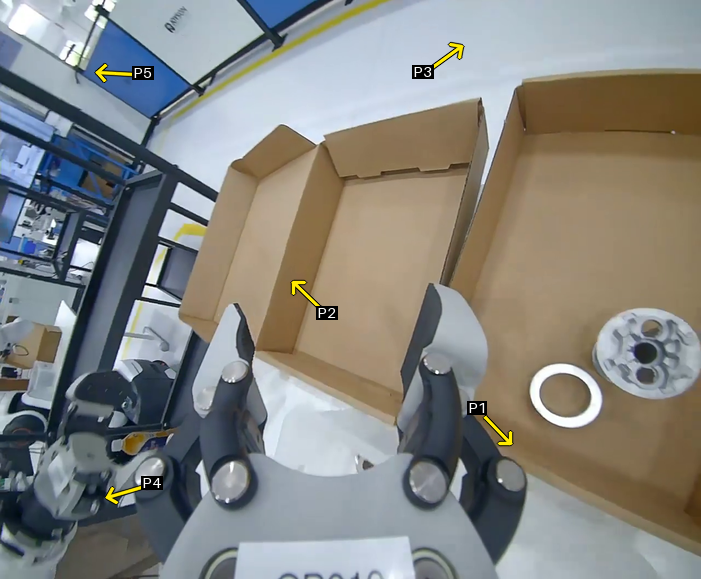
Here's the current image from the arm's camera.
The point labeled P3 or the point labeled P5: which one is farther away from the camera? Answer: point labeled P5
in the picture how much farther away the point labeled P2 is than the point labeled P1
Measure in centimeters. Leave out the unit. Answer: 17.6
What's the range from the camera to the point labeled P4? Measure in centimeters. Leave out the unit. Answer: 22.1
